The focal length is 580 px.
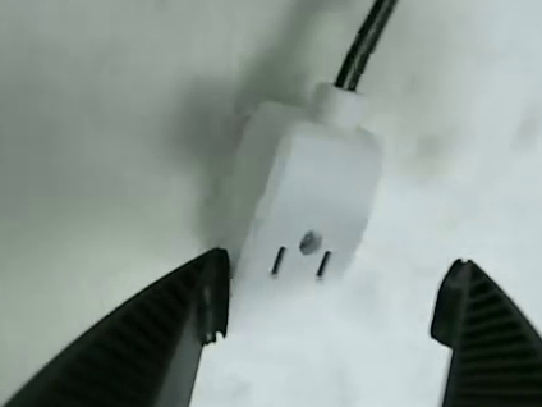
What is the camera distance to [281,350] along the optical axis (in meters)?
0.16

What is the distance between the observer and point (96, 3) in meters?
0.13

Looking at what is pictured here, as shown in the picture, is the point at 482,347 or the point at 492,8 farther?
the point at 492,8

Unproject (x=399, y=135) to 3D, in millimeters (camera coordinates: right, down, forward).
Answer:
(32, -17, 147)

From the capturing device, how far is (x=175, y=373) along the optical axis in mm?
100

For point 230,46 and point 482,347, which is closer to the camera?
point 482,347

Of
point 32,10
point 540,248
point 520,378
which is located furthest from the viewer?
point 540,248

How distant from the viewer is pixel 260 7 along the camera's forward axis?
13.4 centimetres

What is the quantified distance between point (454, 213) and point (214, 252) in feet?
0.22

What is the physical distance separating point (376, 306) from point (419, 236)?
2.3 centimetres

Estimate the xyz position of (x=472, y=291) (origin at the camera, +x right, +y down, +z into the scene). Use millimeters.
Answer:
(39, 17, 115)

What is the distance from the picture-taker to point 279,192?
121 mm

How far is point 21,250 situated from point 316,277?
0.08 metres

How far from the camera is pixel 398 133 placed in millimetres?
147

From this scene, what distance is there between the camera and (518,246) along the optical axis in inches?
6.29

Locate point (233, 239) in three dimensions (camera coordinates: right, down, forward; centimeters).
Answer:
(-0.9, 0.8, 13.4)

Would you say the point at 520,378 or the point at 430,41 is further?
the point at 430,41

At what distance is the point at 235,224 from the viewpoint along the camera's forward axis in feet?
0.44

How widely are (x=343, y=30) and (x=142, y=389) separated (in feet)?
0.30

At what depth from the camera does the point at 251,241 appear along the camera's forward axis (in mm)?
125

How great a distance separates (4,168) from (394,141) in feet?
0.32

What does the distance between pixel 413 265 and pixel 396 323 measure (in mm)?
18

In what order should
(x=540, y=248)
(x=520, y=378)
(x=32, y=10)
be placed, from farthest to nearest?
1. (x=540, y=248)
2. (x=32, y=10)
3. (x=520, y=378)
